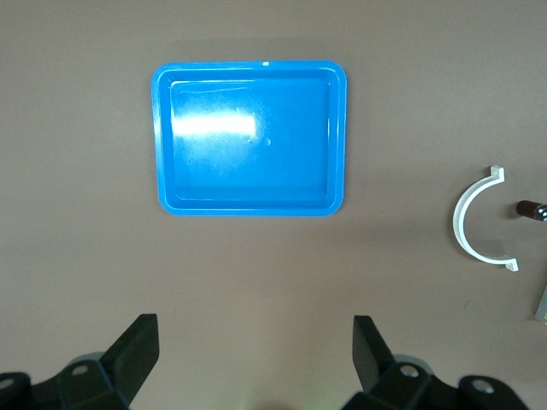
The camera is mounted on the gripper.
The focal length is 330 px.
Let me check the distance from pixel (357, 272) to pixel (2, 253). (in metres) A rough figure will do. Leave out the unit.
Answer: 0.71
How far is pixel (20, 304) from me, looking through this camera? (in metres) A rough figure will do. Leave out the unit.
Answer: 0.68
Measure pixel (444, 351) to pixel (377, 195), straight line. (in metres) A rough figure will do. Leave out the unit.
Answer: 0.36
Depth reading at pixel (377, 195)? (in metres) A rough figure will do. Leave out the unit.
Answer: 0.61
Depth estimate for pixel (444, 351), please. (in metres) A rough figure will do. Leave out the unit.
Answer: 0.67
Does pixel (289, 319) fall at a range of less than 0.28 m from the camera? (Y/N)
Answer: N
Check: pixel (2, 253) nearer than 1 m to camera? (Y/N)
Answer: Y
